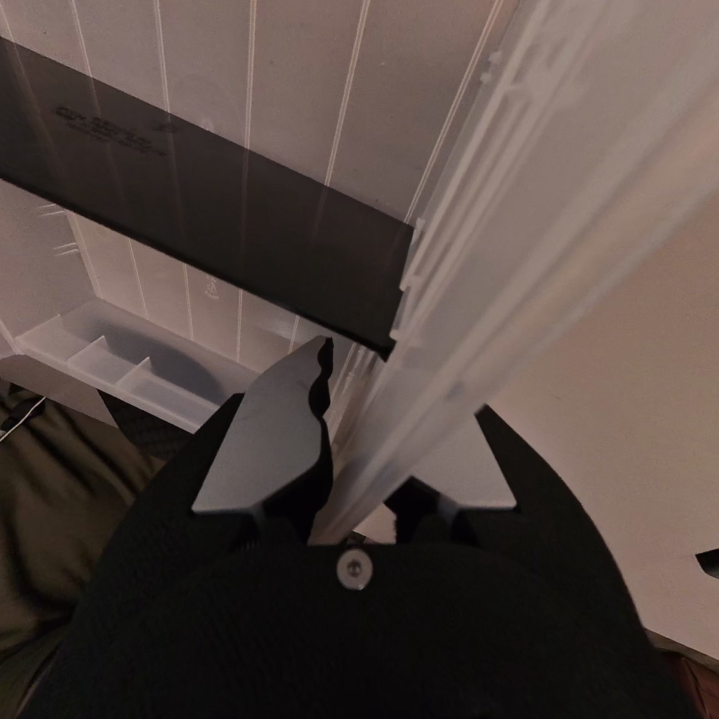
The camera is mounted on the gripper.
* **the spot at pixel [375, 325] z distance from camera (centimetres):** 7
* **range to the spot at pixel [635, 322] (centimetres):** 12
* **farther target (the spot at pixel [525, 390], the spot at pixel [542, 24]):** spot at pixel [525, 390]
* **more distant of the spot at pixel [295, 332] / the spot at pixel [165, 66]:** spot at pixel [295, 332]
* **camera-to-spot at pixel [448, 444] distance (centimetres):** 8
